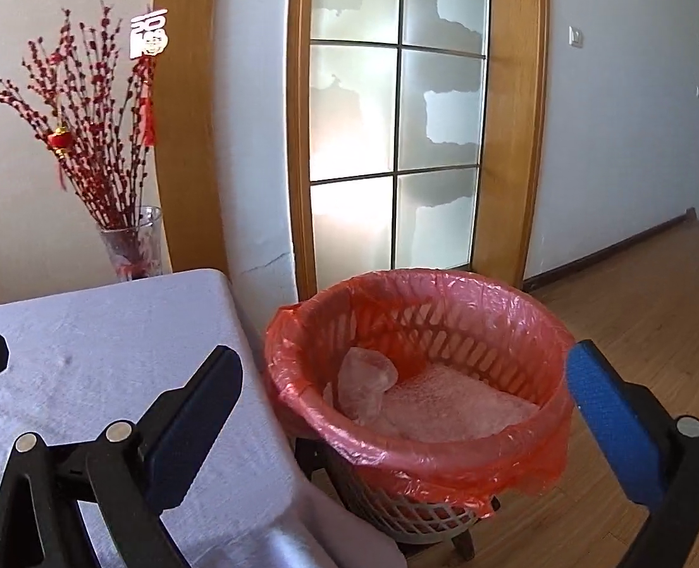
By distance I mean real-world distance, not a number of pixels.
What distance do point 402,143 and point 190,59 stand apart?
0.92 m

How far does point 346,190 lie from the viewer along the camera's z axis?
1466 mm

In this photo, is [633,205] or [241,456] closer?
[241,456]

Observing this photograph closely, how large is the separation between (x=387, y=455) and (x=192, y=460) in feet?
0.64

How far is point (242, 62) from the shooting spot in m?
0.85

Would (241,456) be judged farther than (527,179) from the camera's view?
No

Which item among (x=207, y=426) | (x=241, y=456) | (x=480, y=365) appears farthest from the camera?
(x=480, y=365)

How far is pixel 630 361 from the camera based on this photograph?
1.24 meters

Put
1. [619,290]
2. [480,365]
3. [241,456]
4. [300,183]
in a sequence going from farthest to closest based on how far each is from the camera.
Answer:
[619,290] > [300,183] > [480,365] > [241,456]

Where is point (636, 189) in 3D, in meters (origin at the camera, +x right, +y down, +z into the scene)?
(1.780, -0.551, 1.913)

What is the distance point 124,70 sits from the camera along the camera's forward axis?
745 mm

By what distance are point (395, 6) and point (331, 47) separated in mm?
316

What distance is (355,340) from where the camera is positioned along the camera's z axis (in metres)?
0.48

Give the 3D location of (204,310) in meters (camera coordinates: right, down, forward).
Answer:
(-0.169, 0.034, 0.435)

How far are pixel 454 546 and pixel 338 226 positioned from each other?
118.3 centimetres

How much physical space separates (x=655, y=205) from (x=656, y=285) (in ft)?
2.76

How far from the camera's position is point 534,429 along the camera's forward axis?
250mm

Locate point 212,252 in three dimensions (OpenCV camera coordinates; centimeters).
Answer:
(-37.9, -7.9, 102.9)

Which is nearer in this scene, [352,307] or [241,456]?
[241,456]

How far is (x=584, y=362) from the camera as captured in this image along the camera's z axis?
0.300 ft

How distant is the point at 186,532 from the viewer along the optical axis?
0.20 meters

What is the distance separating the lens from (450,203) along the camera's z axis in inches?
67.23

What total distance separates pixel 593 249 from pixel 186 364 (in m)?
2.21
